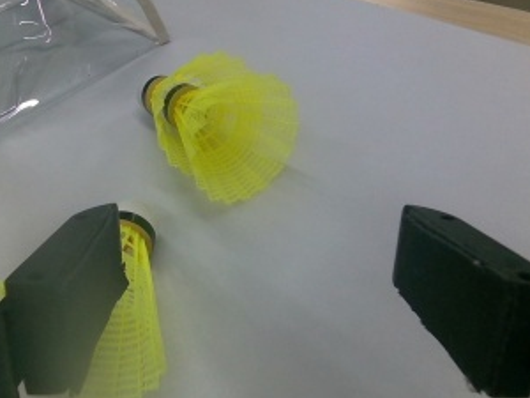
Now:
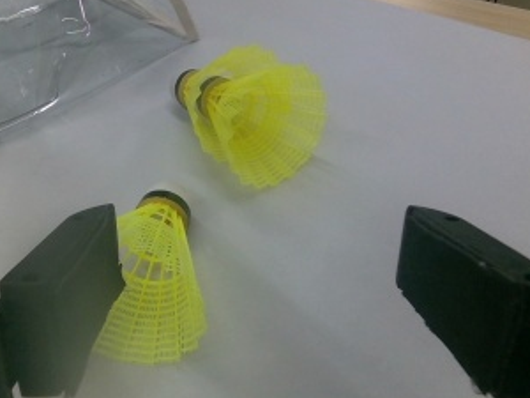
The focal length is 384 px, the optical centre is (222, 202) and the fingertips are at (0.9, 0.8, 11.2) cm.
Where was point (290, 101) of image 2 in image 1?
[261, 110]
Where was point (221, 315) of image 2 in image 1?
[188, 345]
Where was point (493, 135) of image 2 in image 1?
[478, 139]
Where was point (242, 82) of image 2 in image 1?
[210, 91]
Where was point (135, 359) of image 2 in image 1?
out of view
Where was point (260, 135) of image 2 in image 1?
[231, 145]
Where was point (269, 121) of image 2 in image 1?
[240, 130]
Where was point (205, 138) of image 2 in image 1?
[172, 151]
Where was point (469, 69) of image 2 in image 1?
[449, 71]
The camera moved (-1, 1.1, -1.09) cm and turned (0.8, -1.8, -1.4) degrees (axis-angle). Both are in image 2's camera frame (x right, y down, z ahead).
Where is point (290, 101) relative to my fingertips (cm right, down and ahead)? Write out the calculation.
In image 1: (261, 110)
Lens distortion: small
With the camera's turn undone = (261, 110) rotated by (-0.8, 1.8, 1.4) degrees = (275, 116)
Disparity in x = 275 - 290 = -15 px
Pixels from centre = 275 - 222 = 53 px
Depth = (focal length · move right - pixels from centre · move ahead) / disparity = (384 · (-1) - 53 · (-1.09)) / (-15) = (-384 - (-57.77)) / (-15) = -326.23 / (-15) = 21.7 cm
Right of the camera = (x - centre x) · depth / focal length = (290 - 222) · 21.7 / 384 = 3.8 cm
Down from the camera = (y - centre y) · depth / focal length = (101 - 202) · 21.7 / 384 = -5.7 cm
Offset = (right, down, depth) - fingertips = (3.8, -5.7, 21.7) - (0.9, 0.8, 11.2) = (2.9, -6.5, 10.5) cm
Is that point where the fingertips would close? no
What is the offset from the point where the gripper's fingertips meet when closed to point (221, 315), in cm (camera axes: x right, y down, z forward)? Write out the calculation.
In image 1: (188, 345)
Lens distortion: small
With the camera's turn undone = (188, 345) rotated by (-0.8, 1.8, 1.4) degrees = (196, 350)
Disparity in y = 350 - 315 = 35 px
Pixels from centre = 350 - 202 = 148 px
Depth = (focal length · move down - pixels from centre · move ahead) / disparity = (384 · 1.1 - 148 · (-1.09)) / 35 = (422.4 - (-161.32)) / 35 = 583.72 / 35 = 16.7 cm
Right of the camera = (x - centre x) · depth / focal length = (221 - 222) · 16.7 / 384 = 0.0 cm
Down from the camera = (y - centre y) · depth / focal length = (315 - 202) · 16.7 / 384 = 4.9 cm
Offset = (right, down, depth) - fingertips = (0.0, 4.9, 16.7) - (0.9, 0.8, 11.2) = (-0.9, 4.1, 5.5) cm
Is that point where the fingertips would close? no
